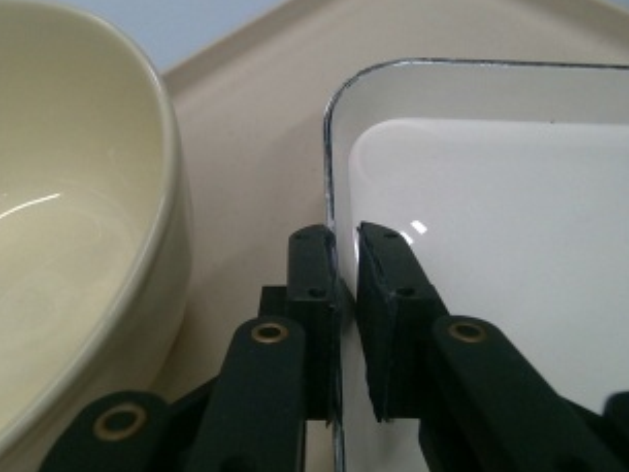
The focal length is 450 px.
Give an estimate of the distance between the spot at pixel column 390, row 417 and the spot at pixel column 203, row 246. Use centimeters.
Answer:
8.7
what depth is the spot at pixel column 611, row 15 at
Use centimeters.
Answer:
17.8
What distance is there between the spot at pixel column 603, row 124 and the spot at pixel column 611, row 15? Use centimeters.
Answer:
6.0
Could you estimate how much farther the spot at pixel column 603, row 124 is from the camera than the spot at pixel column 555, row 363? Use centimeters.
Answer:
4.9
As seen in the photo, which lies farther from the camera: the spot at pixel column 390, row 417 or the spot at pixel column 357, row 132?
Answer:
spot at pixel column 357, row 132
